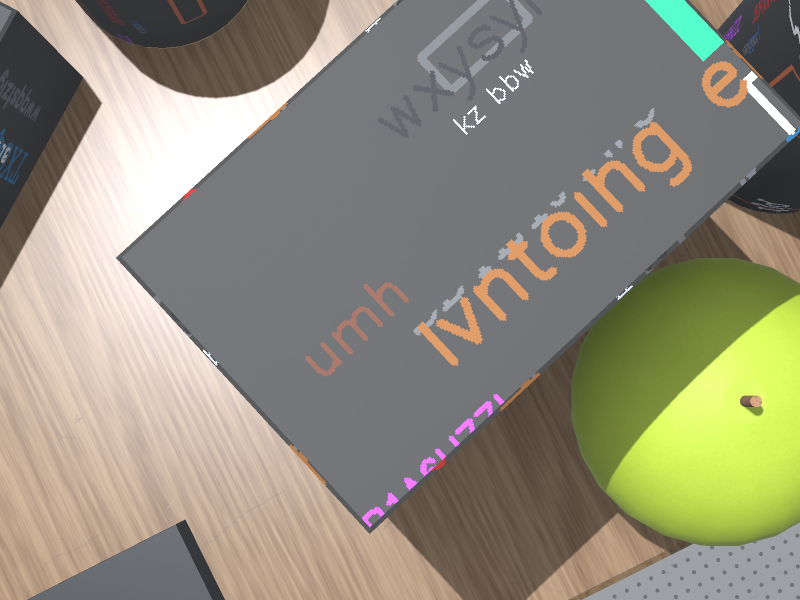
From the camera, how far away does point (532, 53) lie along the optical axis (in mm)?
243

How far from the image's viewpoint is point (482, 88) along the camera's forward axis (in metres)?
0.243

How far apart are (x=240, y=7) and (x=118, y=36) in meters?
0.033

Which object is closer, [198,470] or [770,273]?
[770,273]

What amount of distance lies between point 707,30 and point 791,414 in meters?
0.119

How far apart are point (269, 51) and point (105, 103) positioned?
4.6 centimetres

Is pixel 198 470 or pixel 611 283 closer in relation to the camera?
pixel 611 283

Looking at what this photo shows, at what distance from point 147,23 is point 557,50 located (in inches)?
6.20

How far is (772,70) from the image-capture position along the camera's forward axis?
0.990 ft

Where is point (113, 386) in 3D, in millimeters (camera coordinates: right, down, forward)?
(-76, 23, 396)

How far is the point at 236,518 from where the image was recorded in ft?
1.293

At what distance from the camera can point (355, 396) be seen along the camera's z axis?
24.0cm

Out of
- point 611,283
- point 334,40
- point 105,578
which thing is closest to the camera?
point 611,283

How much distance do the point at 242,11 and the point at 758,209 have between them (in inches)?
5.77

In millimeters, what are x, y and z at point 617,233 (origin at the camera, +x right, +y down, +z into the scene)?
(35, -11, 242)

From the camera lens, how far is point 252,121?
40.1cm

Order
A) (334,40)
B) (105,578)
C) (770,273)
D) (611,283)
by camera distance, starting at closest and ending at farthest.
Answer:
(611,283)
(770,273)
(105,578)
(334,40)

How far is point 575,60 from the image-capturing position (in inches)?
9.58

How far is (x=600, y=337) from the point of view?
0.354 meters

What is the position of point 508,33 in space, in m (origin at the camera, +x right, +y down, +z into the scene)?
(0.018, -0.043, 0.244)

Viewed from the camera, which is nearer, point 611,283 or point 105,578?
point 611,283

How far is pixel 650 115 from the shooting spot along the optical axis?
0.243 metres

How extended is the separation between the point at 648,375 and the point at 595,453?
0.026 metres
